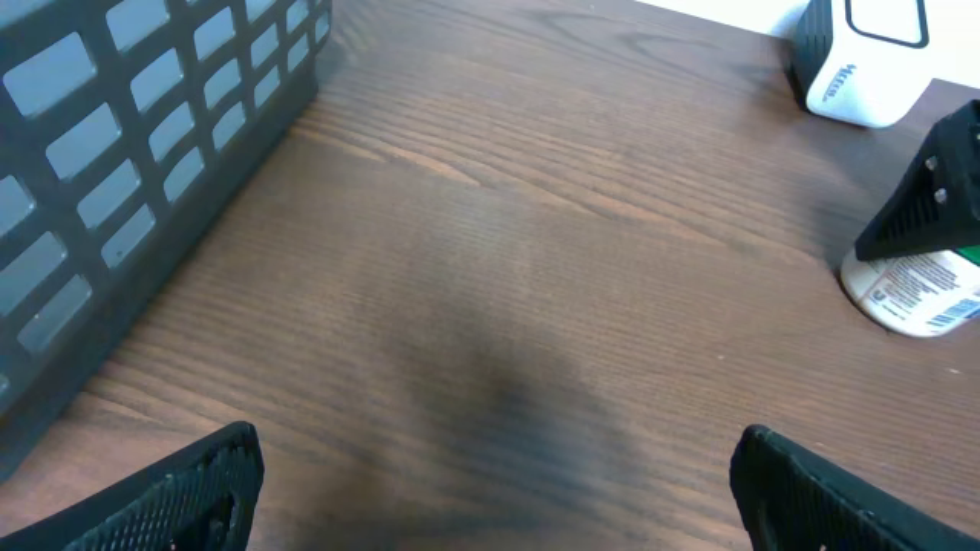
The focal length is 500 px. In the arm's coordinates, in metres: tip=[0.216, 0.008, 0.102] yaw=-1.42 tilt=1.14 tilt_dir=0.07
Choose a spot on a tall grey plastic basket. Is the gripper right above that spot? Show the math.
Tall grey plastic basket: at (158, 89)
Going straight down, the gripper lands: below the image
Offset right in the image ≈ -0.114 m
Offset up in the image ≈ 0.122 m
Image right, in the arm's axes = (cos(yaw), sin(yaw)) = (cos(-1.42), sin(-1.42)) = (0.150, -0.989)
Image up, in the arm's axes = (-sin(yaw), cos(yaw)) = (0.989, 0.150)
Move = offset right × image right + offset up × image up = -0.114 × (0.150, -0.989) + 0.122 × (0.989, 0.150) = (0.104, 0.131) m
Goal = tip + move = (0.216, 0.008) + (0.104, 0.131) = (0.320, 0.139) m
Length of the move = √(0.104² + 0.131²) = 0.167 m
Lined up (within 0.02 m)? 0.167 ≥ 0.02, so no
